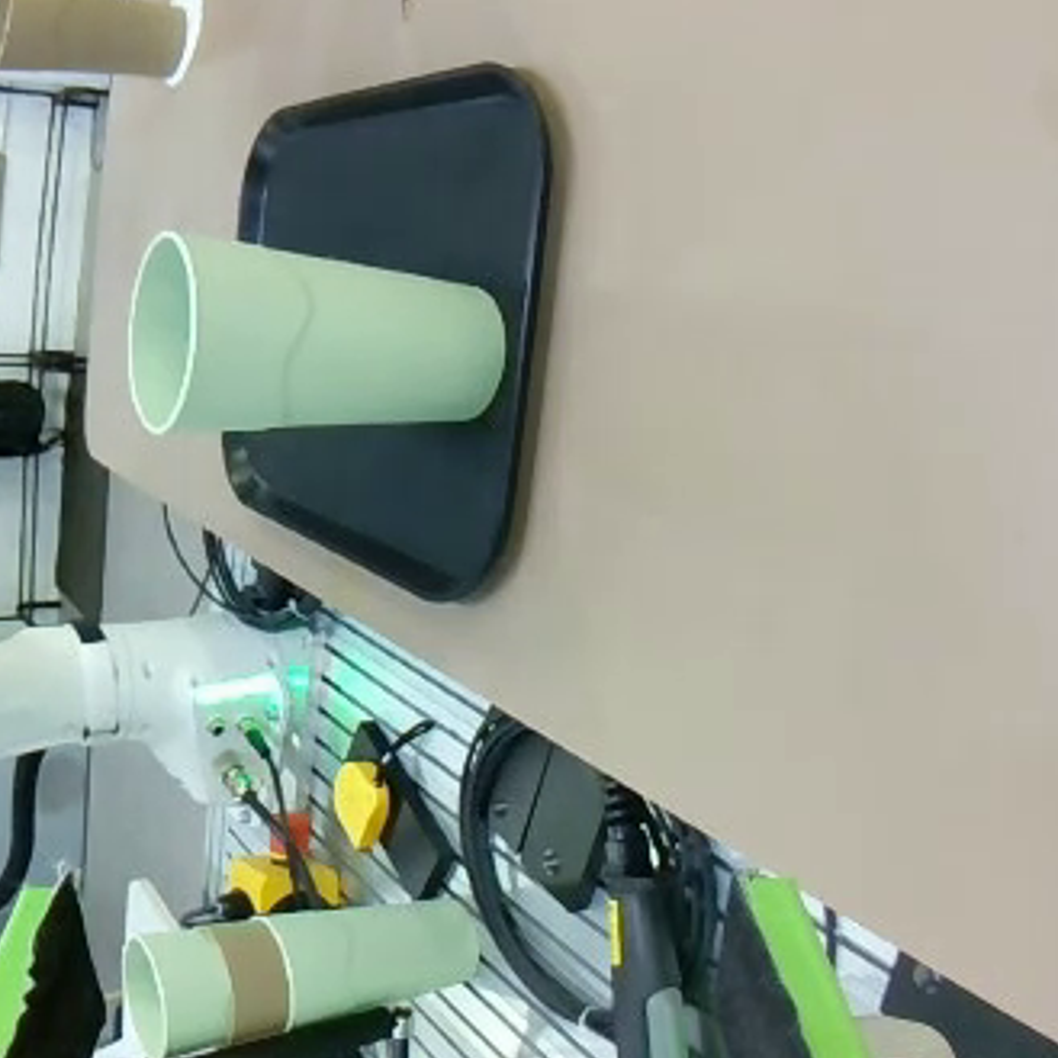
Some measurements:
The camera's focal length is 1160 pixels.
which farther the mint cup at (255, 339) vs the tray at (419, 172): the tray
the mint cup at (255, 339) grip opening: 7.3 cm
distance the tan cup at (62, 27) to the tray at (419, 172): 44.0 cm
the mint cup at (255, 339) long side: 17.3 cm
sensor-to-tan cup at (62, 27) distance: 84.2 cm
